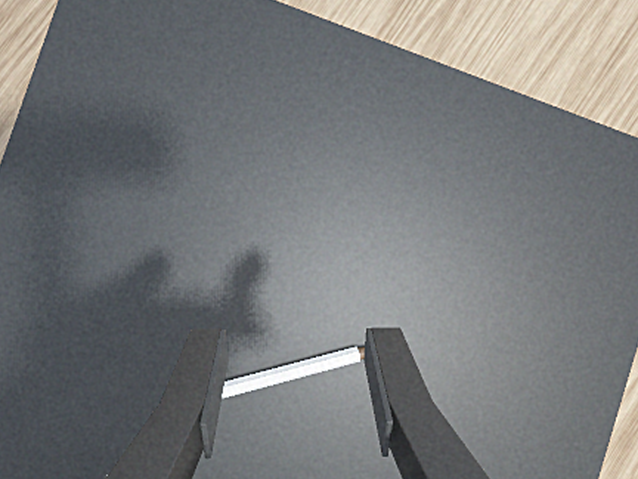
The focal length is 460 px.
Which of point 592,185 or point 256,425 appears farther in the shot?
point 592,185

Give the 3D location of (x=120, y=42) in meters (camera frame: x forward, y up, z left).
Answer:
(0.264, 0.113, 0.114)

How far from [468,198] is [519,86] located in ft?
0.259

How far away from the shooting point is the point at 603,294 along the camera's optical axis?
0.299m

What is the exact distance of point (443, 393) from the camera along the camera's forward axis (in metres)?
0.283

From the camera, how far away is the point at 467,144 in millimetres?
290

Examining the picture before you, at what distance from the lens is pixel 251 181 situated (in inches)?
10.69

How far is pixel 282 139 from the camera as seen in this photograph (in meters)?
0.275

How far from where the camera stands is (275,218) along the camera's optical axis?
273 millimetres

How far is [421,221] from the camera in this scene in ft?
0.933

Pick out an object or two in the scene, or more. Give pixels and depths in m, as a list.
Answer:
- pencil (293, 371): 0.263 m

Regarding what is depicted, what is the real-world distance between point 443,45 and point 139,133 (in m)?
0.192

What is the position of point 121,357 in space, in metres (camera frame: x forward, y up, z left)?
(0.258, -0.067, 0.113)

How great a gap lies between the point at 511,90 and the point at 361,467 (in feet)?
0.818

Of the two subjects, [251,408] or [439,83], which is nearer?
[251,408]

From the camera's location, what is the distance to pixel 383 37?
0.287 m

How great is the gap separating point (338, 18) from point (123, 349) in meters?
0.234
